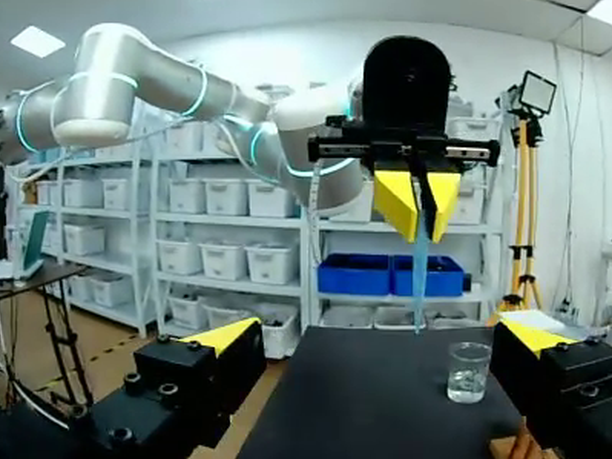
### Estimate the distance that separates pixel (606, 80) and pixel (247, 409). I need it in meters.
~3.88 m

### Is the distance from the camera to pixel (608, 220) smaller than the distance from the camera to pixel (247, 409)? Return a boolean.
False

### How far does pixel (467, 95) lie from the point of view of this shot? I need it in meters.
~2.13 m

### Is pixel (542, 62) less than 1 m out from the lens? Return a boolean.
False

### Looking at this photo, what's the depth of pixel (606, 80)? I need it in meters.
~1.79 m

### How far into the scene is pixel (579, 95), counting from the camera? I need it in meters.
~1.88 m

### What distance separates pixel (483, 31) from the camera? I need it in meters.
~2.06 m

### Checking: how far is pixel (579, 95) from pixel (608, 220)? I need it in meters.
~1.17 m

